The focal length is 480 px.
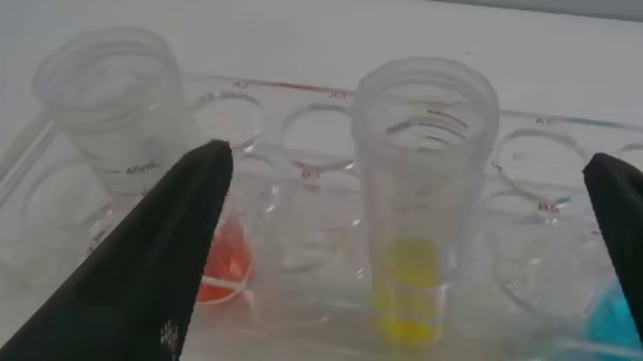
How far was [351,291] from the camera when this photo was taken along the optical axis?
0.190 m

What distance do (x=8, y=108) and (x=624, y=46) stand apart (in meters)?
0.388

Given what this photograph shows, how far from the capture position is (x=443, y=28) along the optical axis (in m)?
0.311

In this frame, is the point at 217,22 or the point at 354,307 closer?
the point at 354,307

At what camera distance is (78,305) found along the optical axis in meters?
0.077

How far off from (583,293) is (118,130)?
0.176 m

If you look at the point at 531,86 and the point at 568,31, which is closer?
the point at 531,86

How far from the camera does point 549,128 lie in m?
0.250

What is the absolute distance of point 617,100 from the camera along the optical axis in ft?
0.847

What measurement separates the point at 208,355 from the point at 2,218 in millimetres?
143

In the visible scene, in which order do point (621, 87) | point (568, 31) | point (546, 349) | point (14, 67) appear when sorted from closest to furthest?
1. point (546, 349)
2. point (621, 87)
3. point (568, 31)
4. point (14, 67)

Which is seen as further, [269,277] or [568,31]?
[568,31]

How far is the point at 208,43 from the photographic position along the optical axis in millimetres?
328

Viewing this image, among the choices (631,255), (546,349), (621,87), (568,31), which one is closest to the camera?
(631,255)

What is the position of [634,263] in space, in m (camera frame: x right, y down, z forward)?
(0.065, 0.017, 0.093)

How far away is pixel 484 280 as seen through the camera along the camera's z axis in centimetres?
18.9

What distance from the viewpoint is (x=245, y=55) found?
0.318 m

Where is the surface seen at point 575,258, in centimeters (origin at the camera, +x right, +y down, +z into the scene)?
(10.9, 3.4, 19.5)

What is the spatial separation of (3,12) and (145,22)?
114 mm

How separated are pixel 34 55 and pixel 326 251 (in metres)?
0.273

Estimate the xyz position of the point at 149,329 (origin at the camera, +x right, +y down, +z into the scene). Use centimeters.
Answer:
(-2.8, 2.4, 8.1)

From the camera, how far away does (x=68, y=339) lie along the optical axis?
0.072 metres

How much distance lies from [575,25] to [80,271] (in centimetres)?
32.5
